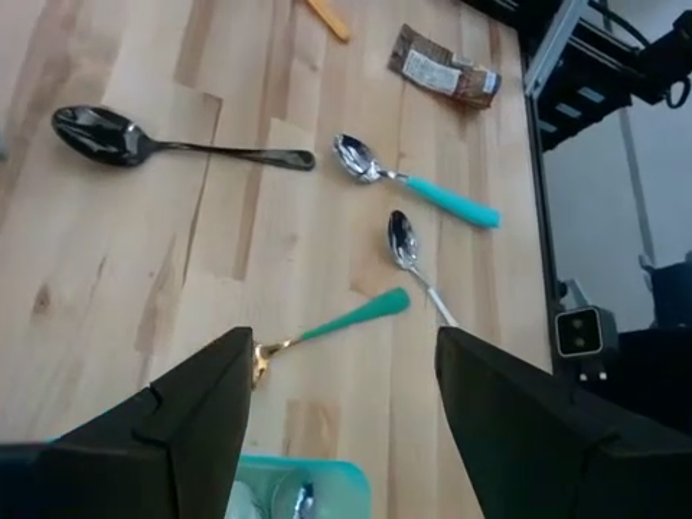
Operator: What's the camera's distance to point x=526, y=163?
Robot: 56.3 cm
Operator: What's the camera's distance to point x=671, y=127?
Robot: 266.2 cm
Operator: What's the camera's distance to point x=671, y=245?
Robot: 223.6 cm
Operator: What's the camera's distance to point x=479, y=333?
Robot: 44.1 cm
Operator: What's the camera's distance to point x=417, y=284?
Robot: 42.4 cm
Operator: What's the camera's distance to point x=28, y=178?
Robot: 29.3 cm
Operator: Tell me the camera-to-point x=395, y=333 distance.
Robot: 39.6 cm
